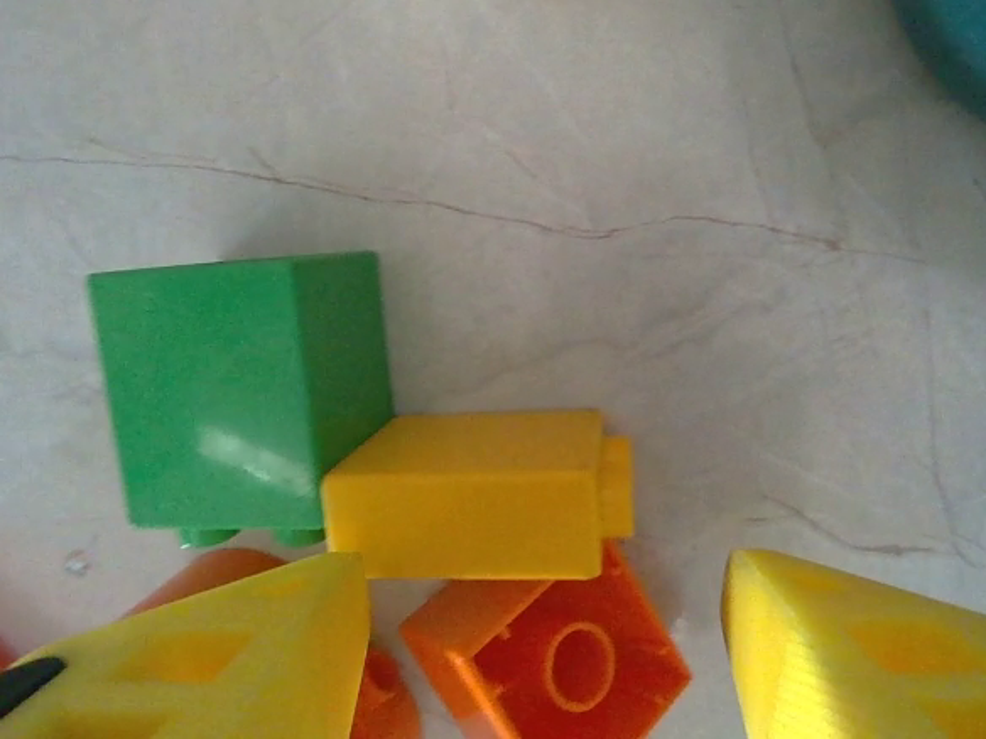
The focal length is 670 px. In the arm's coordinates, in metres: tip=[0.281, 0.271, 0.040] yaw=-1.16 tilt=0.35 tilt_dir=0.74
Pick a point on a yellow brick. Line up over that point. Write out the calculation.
Yellow brick: at (473, 501)
Where the gripper would land: (543, 586)
Gap right in the picture ≈ -0.008 m
Gap up in the picture ≈ 0.013 m
Picture right, in the arm's axes = (cos(yaw), sin(yaw)) = (cos(-1.16), sin(-1.16)) = (0.399, -0.917)
Picture up, in the arm's axes = (-sin(yaw), cos(yaw)) = (0.917, 0.399)
Move = gap right * picture right + gap up * picture up = -0.008 * (0.399, -0.917) + 0.013 * (0.917, 0.399) = (0.009, 0.013) m
Target = tip + move = (0.281, 0.271) + (0.009, 0.013) = (0.290, 0.284) m
Distance to move = sqrt(0.009^2 + 0.013^2) = 0.016 m
Lined up before moving (within 0.02 m)? 0.016 < 0.02, so yes
